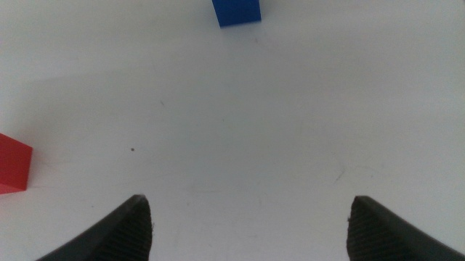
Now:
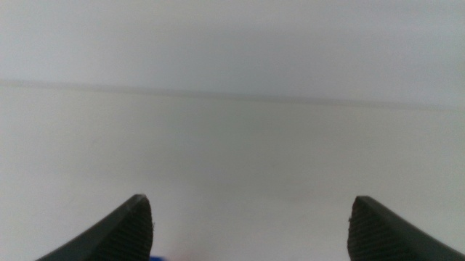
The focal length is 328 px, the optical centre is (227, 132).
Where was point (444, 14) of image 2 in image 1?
out of view
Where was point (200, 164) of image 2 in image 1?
[58, 16]
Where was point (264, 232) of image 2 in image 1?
[132, 72]
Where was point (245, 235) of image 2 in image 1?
[109, 81]
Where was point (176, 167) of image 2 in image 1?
[30, 25]
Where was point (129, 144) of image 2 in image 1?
out of view
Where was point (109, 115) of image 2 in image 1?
out of view
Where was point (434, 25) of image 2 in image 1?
out of view
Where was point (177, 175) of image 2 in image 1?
[32, 33]
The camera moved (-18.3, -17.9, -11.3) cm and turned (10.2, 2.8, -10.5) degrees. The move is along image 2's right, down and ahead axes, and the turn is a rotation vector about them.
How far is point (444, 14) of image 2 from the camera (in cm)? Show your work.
Match in image 1: out of view, so can't triangulate
Depth by eye ~ 48.1 cm
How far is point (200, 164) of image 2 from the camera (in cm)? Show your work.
Match in image 1: (58, 16)
Lens distortion: small
Corrected for the turn = (58, 16) rotated by (-10.2, -2.8, 10.5) degrees = (65, 47)
Shift in x = 65 - 200 = -135 px
Pixels from centre = 65 - 227 = -162 px
Depth = (focal length * move right - pixels from centre * move ahead) / shift = (328 * (-18.3) - (-162) * (-11.3)) / (-135) = (-6002.4 - 1830.6) / (-135) = -7833 / (-135) = 58.0 cm
